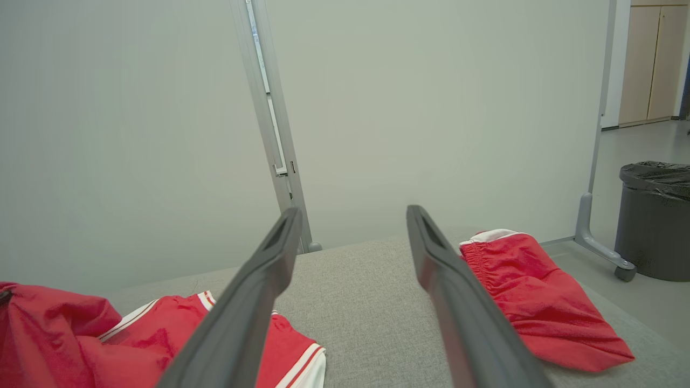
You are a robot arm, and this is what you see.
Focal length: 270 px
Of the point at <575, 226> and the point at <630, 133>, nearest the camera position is the point at <575, 226>.
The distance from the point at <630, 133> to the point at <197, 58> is 376 centimeters.
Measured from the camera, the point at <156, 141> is 69 centimeters away.
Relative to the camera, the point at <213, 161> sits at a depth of 72 centimeters.
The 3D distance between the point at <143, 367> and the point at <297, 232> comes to 27 centimeters.
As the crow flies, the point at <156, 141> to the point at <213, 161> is 15 centimeters.
